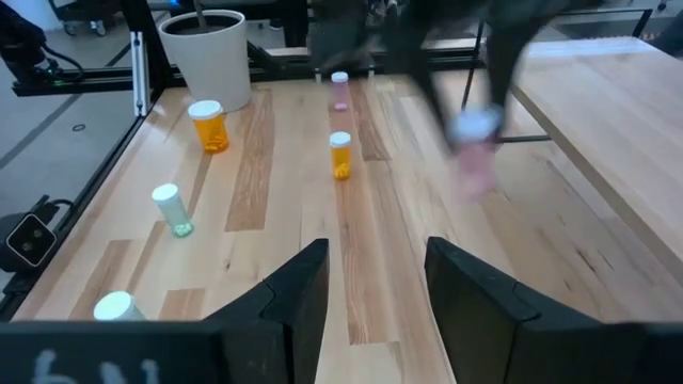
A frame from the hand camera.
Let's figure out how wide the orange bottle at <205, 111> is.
Roughly 39 mm
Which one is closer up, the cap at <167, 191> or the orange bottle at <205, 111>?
The cap
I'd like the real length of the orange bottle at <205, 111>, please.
Roughly 75 mm
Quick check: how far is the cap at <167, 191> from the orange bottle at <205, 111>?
Roughly 166 mm
